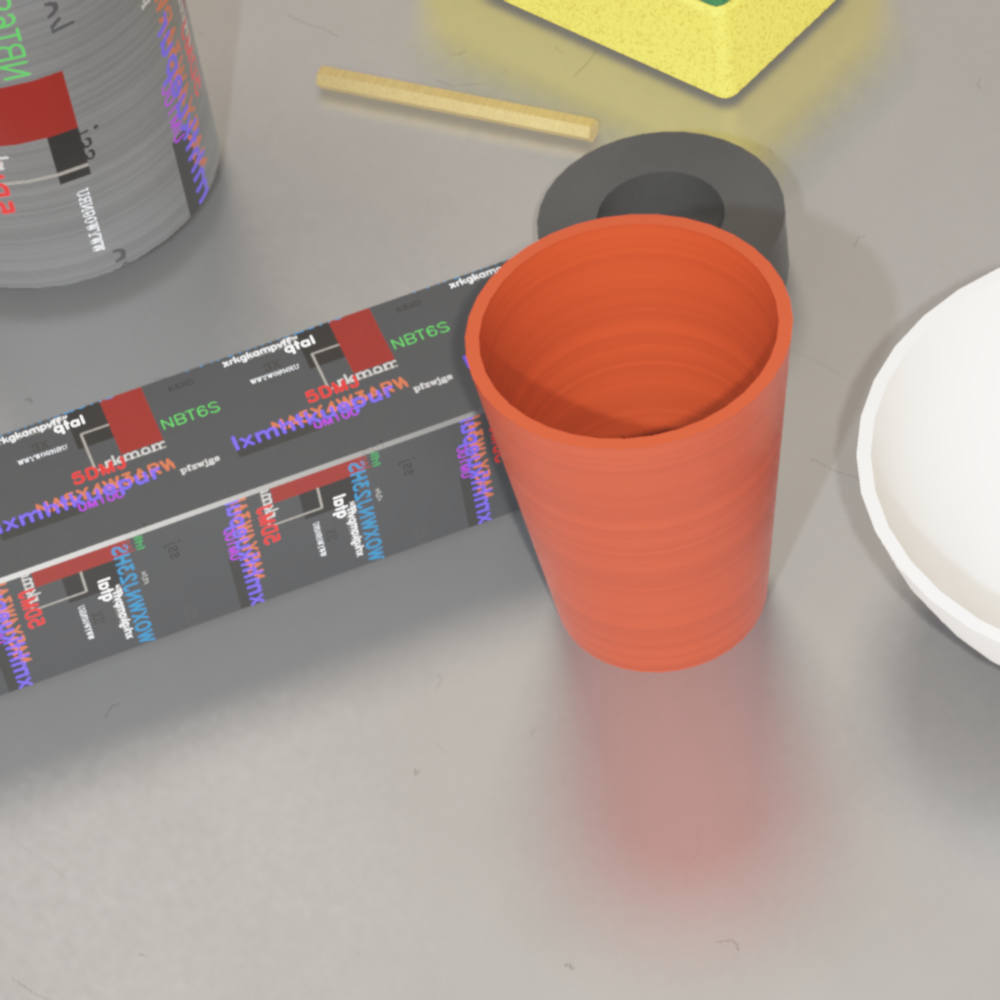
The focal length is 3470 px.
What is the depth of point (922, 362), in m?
0.793
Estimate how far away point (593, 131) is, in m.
0.911
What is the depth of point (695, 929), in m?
0.743
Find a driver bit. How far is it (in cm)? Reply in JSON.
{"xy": [457, 103], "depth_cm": 92.3}
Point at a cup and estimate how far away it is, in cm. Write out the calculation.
Location: (635, 366)
Edges: (597, 658), (639, 215)
Span in pixels = √((639 − 597)² + (658 − 215)²) = 445 px
Physical span ≈ 10.3 cm
Depth = focal length × physical span / span in pixels = 3470 × 10.3 / 445 = 80.3 cm
